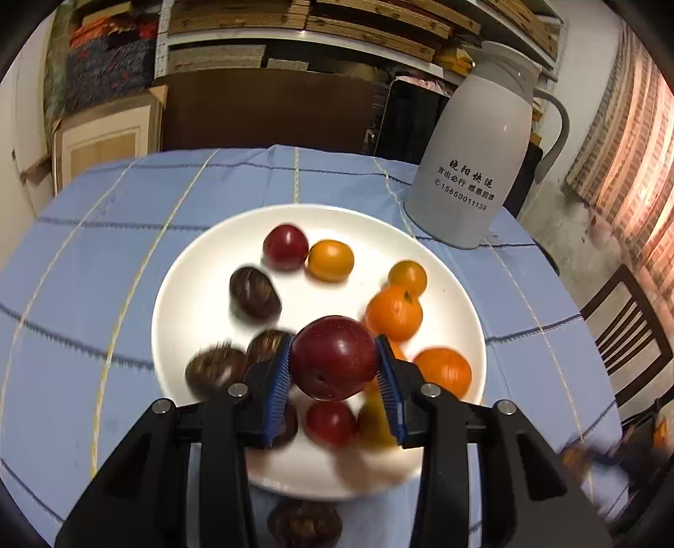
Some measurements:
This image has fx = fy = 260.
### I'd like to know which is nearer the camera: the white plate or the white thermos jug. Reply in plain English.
The white plate is closer to the camera.

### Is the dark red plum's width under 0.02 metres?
no

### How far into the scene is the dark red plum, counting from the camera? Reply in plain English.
Somewhere near 0.10 metres.

